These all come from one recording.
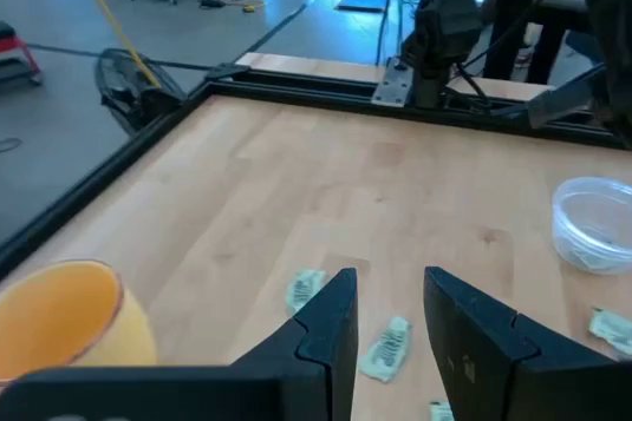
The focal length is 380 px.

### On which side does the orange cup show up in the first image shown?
left

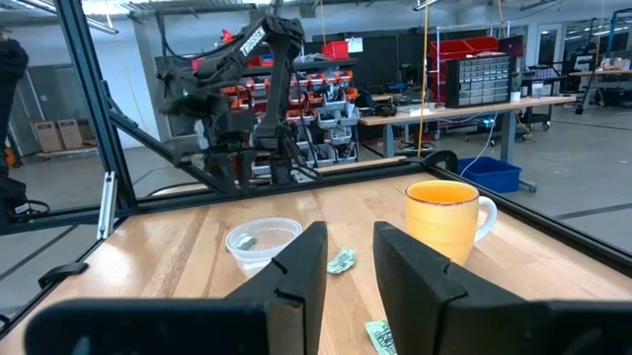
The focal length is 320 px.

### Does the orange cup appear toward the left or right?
right

